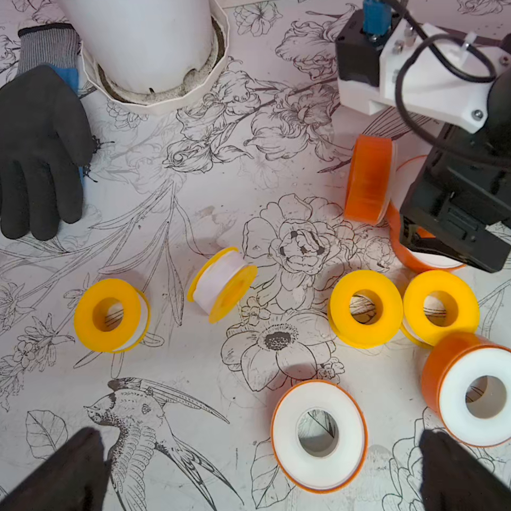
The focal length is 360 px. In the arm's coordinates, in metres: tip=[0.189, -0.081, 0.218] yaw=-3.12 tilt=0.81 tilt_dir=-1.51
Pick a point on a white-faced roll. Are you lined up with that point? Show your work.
White-faced roll: pixel (287, 433)
Going straight down, the gripper lands at: (276, 406)
Gap right in the image ~ 0.008 m
Gap up in the image ~ -0.018 m
Image right, in the arm's axes = (cos(yaw), sin(yaw)) = (cos(-3.12), sin(-3.12)) = (-1.000, -0.022)
Image up, in the arm's axes = (-sin(yaw), cos(yaw)) = (0.022, -1.000)
Move = gap right * image right + gap up * image up = 0.008 * (-1.000, -0.022) + (-0.018) * (0.022, -1.000) = (-0.008, 0.018) m
Target = tip + move = (0.189, -0.081) + (-0.008, 0.018) = (0.181, -0.063) m
Length of the move = sqrt((-0.008)**2 + 0.018**2) = 0.01970 m
Lined up (within 0.02 m)? 0.01970 < 0.02, so yes
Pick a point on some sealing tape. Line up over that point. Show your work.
Sealing tape: pixel (340, 311)
Going straight down, the gripper lands at: (276, 406)
Gap right in the image ~ 0.053 m
Gap up in the image ~ 0.067 m
Image right, in the arm's axes = (cos(yaw), sin(yaw)) = (cos(-3.12), sin(-3.12)) = (-1.000, -0.022)
Image up, in the arm's axes = (-sin(yaw), cos(yaw)) = (0.022, -1.000)
Move = gap right * image right + gap up * image up = 0.053 * (-1.000, -0.022) + 0.067 * (0.022, -1.000) = (-0.052, -0.068) m
Target = tip + move = (0.189, -0.081) + (-0.052, -0.068) = (0.137, -0.149) m
Length of the move = sqrt((-0.052)**2 + (-0.068)**2) = 0.086 m
Lined up before the move (within 0.02 m)? 0.086 >= 0.02, so no
